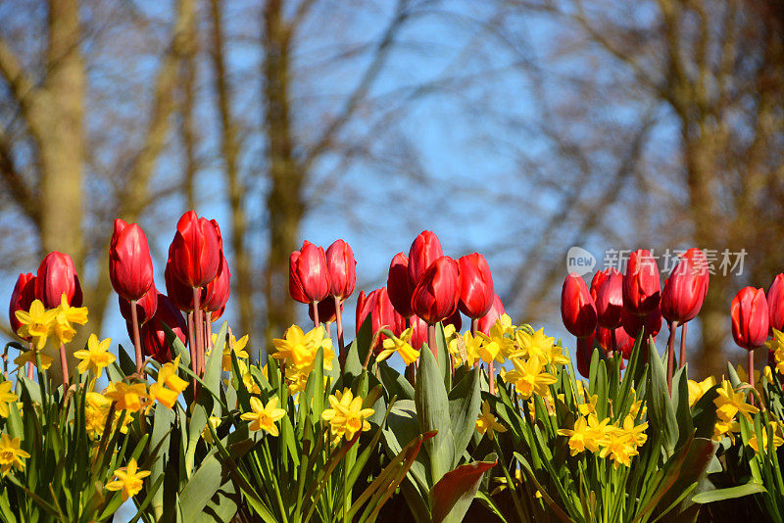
The z-distance from the camera to the tulip stem seen at x=198, y=331 is 165 centimeters.
The z-distance from the camera to the red tulip bud seen at x=129, y=261 is 159 centimeters.
The z-distance from the camera to the yellow daffodil seen at x=347, y=414 is 150 centimeters.
The z-distance from the camera to the spot at x=174, y=374 is 150 centimeters.
The z-distance from the camera to the spot at x=124, y=239 is 160 centimeters.
The z-distance from the camera to the spot at x=391, y=387 is 164 centimeters.
The camera's distance to the spot at x=198, y=418 comes out to 155 centimeters.
In the real scene, the tulip stem seen at x=198, y=331 and the yellow daffodil seen at x=347, y=414 are separated by 27 centimeters, point to point.
